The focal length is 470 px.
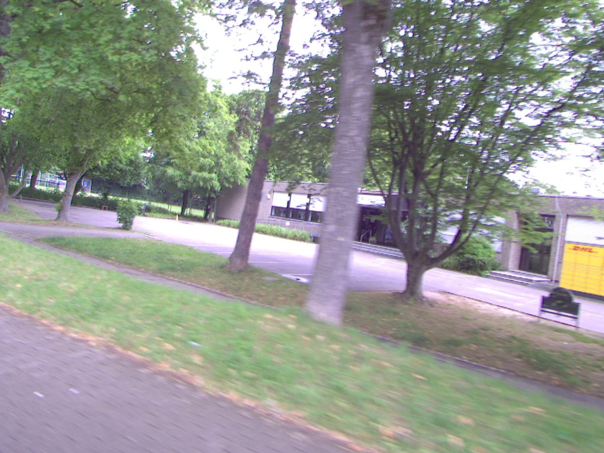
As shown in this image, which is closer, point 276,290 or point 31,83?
point 31,83

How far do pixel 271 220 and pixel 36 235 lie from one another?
23.9 meters

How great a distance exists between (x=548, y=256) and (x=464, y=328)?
16.8 metres

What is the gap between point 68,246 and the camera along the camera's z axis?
1605 centimetres

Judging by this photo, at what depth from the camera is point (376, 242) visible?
31.9m

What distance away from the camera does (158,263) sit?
48.7ft

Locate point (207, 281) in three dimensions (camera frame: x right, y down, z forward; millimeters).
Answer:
(-2661, 1485, 13221)

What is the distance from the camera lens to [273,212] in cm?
4117

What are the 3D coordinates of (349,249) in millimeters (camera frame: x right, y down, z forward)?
(562, 264, 5570)

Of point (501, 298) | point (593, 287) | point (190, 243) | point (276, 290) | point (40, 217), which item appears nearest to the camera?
point (276, 290)

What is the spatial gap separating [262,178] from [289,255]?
8250mm

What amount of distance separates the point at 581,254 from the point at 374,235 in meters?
14.5

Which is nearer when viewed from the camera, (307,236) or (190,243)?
(190,243)

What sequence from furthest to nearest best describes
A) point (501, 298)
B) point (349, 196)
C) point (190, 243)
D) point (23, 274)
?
point (190, 243) > point (501, 298) > point (23, 274) > point (349, 196)

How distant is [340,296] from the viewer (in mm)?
5539

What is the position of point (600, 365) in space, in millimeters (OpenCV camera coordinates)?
(6038, 2701, 9491)

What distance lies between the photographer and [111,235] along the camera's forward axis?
2074cm

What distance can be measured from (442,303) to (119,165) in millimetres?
37480

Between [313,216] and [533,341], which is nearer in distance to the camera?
[533,341]

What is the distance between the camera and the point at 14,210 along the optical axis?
2630cm

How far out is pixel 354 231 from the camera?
5585 mm

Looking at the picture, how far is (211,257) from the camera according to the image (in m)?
17.4

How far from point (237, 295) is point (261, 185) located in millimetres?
3871
